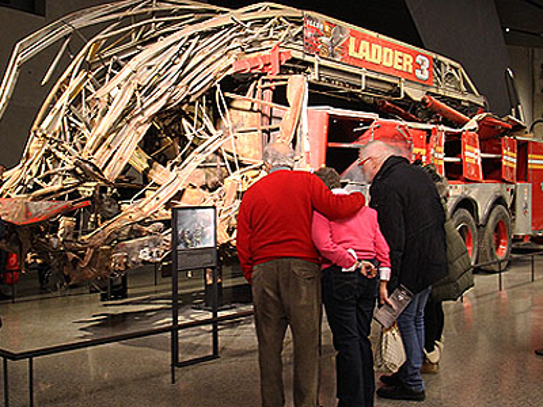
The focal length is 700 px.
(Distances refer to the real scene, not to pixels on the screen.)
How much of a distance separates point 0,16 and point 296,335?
8823mm

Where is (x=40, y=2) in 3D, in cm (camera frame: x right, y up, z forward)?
(-380, 331, 1131)

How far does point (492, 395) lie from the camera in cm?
485

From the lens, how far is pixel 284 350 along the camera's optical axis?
6.15m

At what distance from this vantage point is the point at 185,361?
5657 millimetres

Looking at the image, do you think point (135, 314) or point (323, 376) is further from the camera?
point (135, 314)

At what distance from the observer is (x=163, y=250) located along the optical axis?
21.5 feet

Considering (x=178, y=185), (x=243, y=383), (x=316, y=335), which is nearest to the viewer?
(x=316, y=335)

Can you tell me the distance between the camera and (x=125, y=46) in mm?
7683

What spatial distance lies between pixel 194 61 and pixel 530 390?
14.3 feet

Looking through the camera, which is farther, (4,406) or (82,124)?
(82,124)

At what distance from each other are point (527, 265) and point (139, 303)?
7215 mm

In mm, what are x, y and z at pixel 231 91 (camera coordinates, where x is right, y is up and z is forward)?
(-451, 1260, 7870)

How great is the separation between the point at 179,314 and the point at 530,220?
697cm

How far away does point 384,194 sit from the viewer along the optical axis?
4.44m

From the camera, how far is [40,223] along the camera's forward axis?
6.10 meters

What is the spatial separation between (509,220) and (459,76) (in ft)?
7.88

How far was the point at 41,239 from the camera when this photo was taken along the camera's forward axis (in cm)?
627

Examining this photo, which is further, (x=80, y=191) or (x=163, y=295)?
(x=163, y=295)

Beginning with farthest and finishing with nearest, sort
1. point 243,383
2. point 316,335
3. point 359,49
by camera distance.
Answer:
point 359,49 → point 243,383 → point 316,335

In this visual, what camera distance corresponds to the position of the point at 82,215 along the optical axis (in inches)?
263

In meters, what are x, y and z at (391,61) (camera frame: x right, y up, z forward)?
(1.59, 1.88, 9.38)

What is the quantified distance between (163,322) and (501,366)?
11.5 ft
